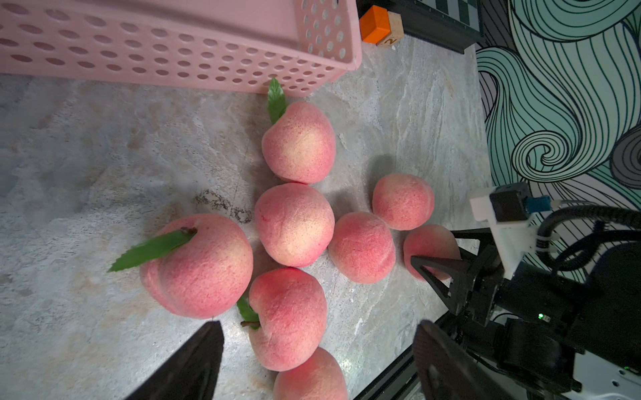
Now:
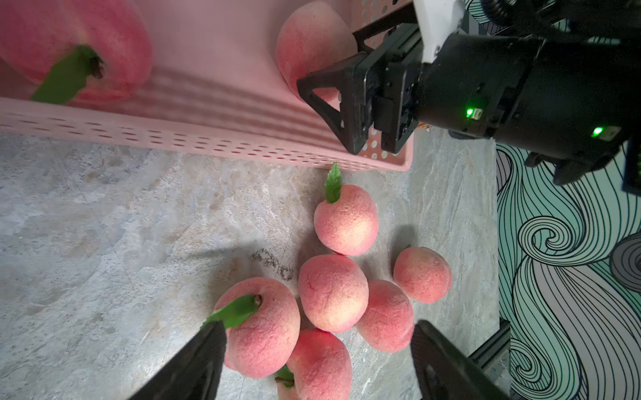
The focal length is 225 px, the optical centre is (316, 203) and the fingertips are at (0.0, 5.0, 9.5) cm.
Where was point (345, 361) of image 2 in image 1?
[314, 292]
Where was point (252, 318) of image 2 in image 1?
[180, 249]
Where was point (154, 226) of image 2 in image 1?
[57, 170]
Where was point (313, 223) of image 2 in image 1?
[263, 155]
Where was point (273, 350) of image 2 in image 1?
[211, 279]
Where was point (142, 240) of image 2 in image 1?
[44, 187]
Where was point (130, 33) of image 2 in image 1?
out of view
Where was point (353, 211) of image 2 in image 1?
[297, 124]
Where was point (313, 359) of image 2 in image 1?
[275, 293]
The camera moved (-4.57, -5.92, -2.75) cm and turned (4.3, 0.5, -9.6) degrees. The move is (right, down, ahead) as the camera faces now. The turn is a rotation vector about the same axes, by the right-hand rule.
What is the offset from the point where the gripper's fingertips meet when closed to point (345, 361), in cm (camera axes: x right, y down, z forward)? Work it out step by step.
In image 1: (314, 292)
Lens distortion: small, but non-square pixels can throw off triangulation
Depth by eye: about 22.4 cm
Right of the camera: about 2.9 cm
Down from the camera: about 14.8 cm
From the fingertips = (right, down, depth) - fingertips = (2.9, 14.8, 22.4) - (0.0, 5.0, 9.5) = (2.9, 9.8, 12.9) cm
If I closed now, would that point be between the fingertips? no
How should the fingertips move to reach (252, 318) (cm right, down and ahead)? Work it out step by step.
In image 1: (180, 249)
Lens distortion: small
Corrected for the turn = (180, 249) rotated by (-4.3, -0.5, 9.6) degrees = (168, 243)
Shift in x = 168 - 252 = -84 px
Pixels from centre = 168 - 316 = -148 px
Depth = (focal length * move right - pixels from centre * move ahead) / shift = (225 * (-4.57) - (-148) * (-2.75)) / (-84) = (-1028.25 - 407) / (-84) = -1435.25 / (-84) = 17.1 cm
Right of the camera: about -4.9 cm
Down from the camera: about 8.2 cm
From the fingertips = (right, down, depth) - fingertips = (-4.9, 8.2, 17.1) - (0.0, 5.0, 9.5) = (-4.9, 3.2, 7.6) cm
If I closed now, would that point be between the fingertips? no
